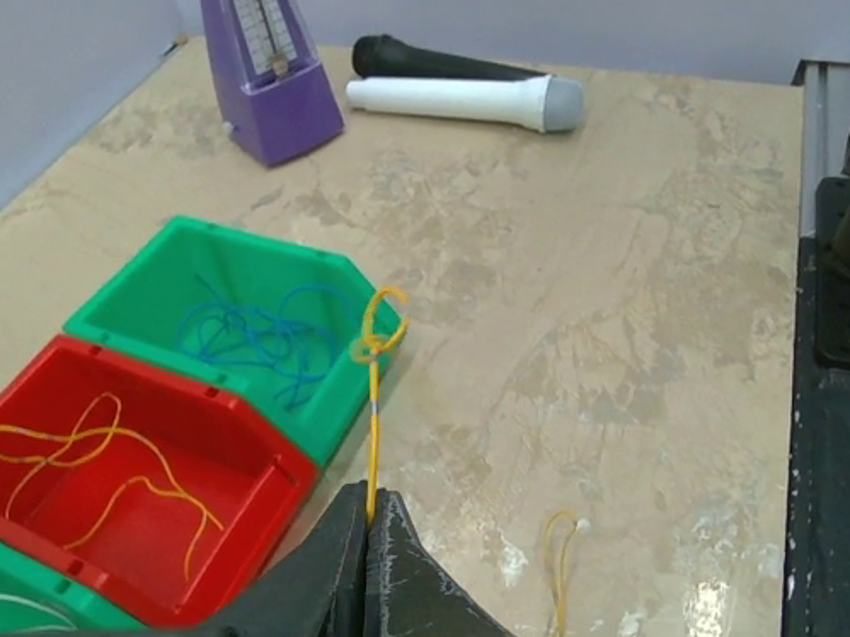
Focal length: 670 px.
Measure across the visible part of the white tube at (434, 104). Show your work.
Physical span ~ 22.9 cm
Edge pixels: (351, 104), (581, 104)
Span in the image = 581 - 351 = 230 px
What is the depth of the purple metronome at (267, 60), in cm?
64.4
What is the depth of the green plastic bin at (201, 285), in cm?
46.0
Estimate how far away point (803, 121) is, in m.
0.60
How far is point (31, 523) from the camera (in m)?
0.41
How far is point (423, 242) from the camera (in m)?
0.55
